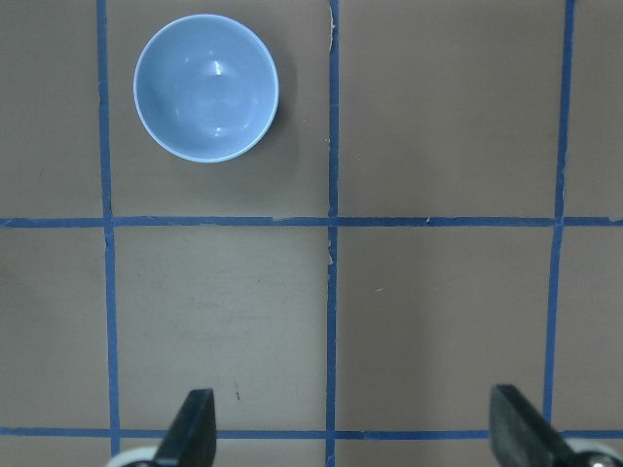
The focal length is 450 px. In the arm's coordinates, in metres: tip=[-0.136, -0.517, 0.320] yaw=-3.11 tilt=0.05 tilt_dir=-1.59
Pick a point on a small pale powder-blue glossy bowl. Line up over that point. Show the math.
Small pale powder-blue glossy bowl: at (206, 82)
Spot straight below the gripper: (327, 270)
Offset right in the image ≈ -0.121 m
Offset up in the image ≈ 0.199 m
Image right, in the arm's axes = (cos(yaw), sin(yaw)) = (cos(-3.11), sin(-3.11)) = (-1.000, -0.032)
Image up, in the arm's axes = (-sin(yaw), cos(yaw)) = (0.032, -1.000)
Move = offset right · image right + offset up · image up = -0.121 · (-1.000, -0.032) + 0.199 · (0.032, -1.000) = (0.127, -0.195) m
Target = tip + move = (-0.136, -0.517) + (0.127, -0.195) = (-0.009, -0.712) m
Length of the move = √(0.127² + (-0.195)²) = 0.233 m
Lined up to begin with (within 0.02 m)? 0.233 ≥ 0.02, so no
